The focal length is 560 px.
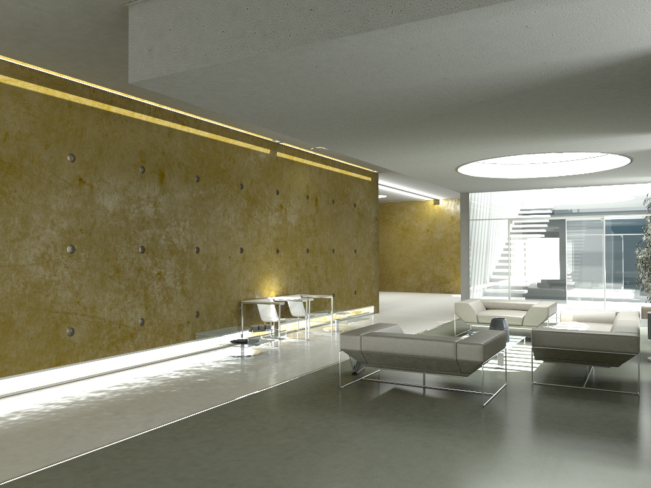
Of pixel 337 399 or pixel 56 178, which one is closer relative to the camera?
pixel 337 399

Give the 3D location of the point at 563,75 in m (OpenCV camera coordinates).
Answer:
(1.75, -1.24, 4.14)

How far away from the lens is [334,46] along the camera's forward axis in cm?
356

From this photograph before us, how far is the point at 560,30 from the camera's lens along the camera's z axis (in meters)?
3.31

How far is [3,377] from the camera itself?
5482mm

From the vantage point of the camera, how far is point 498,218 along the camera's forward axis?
1178cm

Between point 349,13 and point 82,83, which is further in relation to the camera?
point 82,83

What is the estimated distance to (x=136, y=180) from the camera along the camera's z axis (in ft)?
22.8

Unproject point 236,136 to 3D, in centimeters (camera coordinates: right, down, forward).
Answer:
(-137, -166, 870)

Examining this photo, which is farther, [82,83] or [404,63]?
[82,83]

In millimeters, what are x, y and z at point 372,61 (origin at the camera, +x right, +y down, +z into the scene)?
(323, -1241, 3843)

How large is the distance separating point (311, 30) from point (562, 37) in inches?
59.9

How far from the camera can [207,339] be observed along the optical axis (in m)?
7.97

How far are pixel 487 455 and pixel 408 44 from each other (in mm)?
2792

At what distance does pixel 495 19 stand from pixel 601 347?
154 inches

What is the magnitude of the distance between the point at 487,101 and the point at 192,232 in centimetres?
451

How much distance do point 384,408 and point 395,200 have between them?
15511mm

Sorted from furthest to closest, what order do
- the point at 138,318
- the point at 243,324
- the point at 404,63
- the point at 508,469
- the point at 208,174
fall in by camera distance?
the point at 243,324 > the point at 208,174 > the point at 138,318 > the point at 404,63 > the point at 508,469

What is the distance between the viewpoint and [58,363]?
19.7 ft

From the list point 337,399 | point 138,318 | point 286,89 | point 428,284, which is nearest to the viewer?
point 286,89

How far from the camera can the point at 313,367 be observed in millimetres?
6908

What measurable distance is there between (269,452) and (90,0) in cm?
358

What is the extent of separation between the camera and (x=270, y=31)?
3.66 meters
